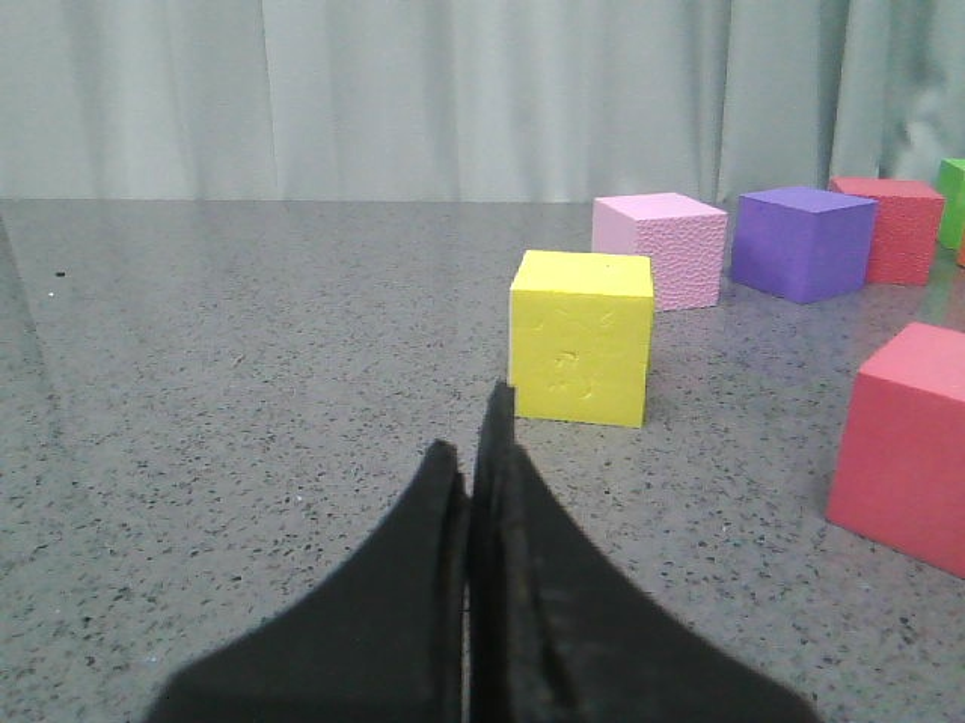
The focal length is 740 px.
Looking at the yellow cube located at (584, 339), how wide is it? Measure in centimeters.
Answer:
6.0 centimeters.
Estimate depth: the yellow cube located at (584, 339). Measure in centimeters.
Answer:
31.7 centimeters.
